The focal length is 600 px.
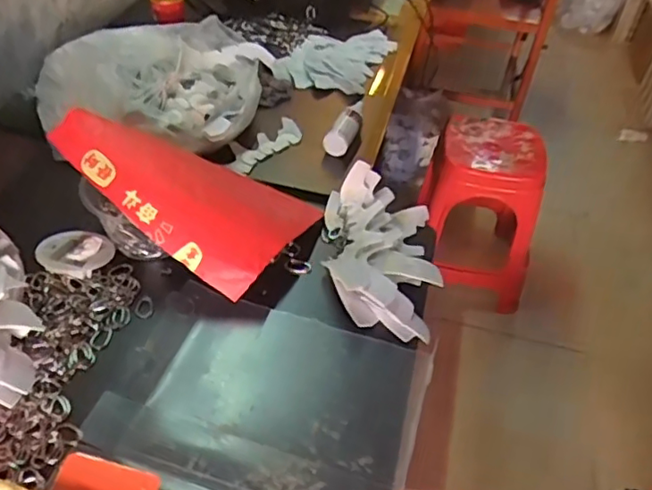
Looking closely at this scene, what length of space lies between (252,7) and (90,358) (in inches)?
36.02

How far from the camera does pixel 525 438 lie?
170.8cm

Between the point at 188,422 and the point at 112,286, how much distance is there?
208 mm

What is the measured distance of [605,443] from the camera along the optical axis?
1.717 metres

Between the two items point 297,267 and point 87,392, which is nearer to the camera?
point 87,392

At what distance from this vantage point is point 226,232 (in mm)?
695

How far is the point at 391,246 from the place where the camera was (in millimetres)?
763

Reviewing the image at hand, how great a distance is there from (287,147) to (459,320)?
979 millimetres

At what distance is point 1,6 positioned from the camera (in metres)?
0.930

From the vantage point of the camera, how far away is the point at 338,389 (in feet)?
2.110

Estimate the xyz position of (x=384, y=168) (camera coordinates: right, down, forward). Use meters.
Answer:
(0.226, -0.295, 2.321)

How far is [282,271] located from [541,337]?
1.237 metres

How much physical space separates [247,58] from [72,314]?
0.555m

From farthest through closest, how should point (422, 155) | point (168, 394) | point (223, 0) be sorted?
point (422, 155) > point (223, 0) > point (168, 394)

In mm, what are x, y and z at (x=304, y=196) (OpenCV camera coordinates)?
(-32, -71, 871)

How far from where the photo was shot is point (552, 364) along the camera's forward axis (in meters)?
1.770

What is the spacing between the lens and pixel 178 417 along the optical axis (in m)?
0.606

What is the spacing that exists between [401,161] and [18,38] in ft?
4.813

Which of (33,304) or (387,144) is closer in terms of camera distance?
(33,304)

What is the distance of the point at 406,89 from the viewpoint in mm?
2235

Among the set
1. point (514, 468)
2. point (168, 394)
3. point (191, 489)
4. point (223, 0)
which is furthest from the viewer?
point (514, 468)

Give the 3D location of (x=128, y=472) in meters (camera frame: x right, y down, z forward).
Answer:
(-0.157, 0.180, 0.477)
